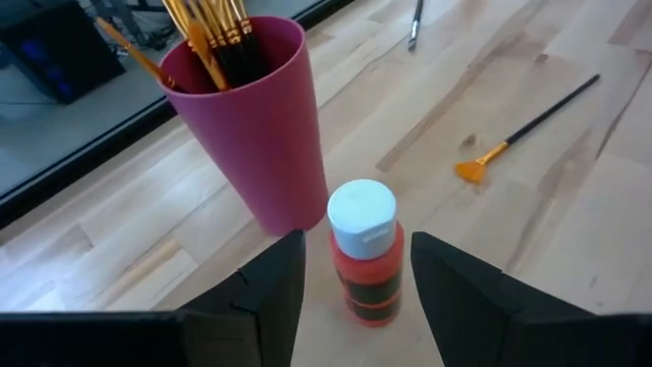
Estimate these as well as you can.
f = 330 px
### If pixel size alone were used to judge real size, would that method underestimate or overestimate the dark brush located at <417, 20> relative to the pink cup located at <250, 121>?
underestimate

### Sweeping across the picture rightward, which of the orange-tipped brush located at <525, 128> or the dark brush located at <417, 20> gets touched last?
the orange-tipped brush

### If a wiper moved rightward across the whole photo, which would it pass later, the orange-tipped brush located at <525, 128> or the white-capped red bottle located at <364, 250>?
the orange-tipped brush

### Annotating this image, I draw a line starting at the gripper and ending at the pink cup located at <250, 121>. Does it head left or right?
left

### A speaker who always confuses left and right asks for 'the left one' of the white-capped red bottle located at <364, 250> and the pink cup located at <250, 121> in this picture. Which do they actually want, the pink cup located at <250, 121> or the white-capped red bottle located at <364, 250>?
the white-capped red bottle

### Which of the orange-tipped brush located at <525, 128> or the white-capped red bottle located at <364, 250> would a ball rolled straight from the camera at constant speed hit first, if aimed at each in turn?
the white-capped red bottle

